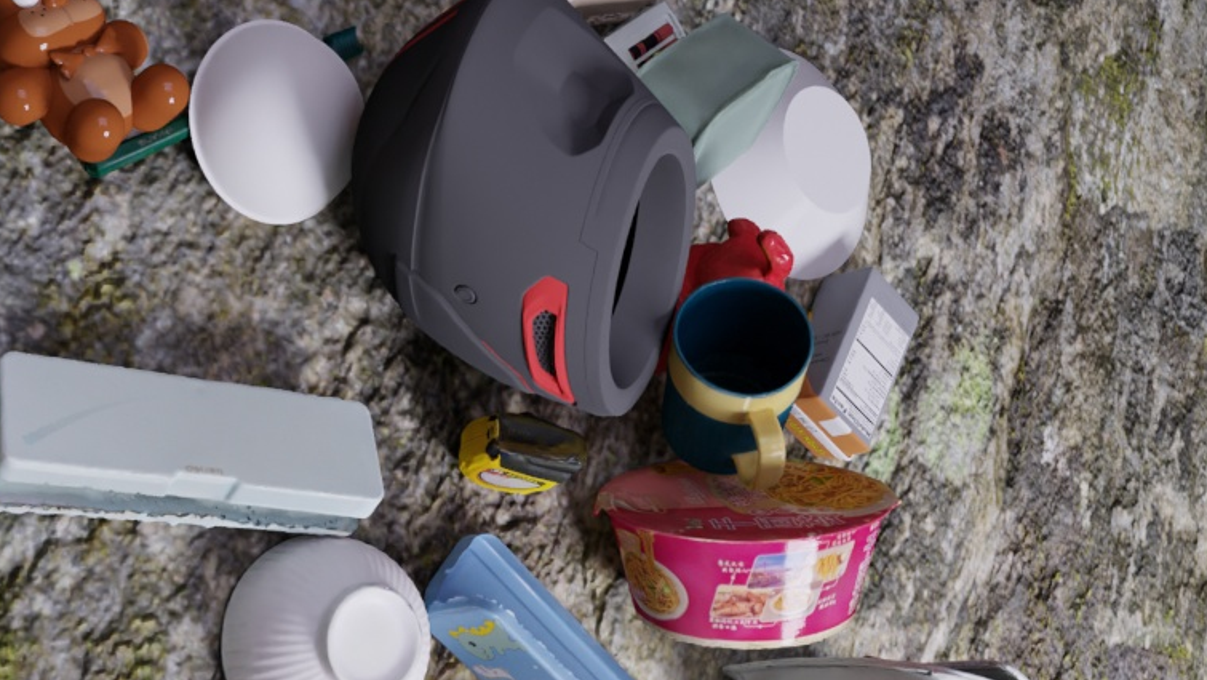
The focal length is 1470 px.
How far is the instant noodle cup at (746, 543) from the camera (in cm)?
90.5
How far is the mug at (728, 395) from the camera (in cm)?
89.3
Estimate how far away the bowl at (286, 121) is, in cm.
79.4
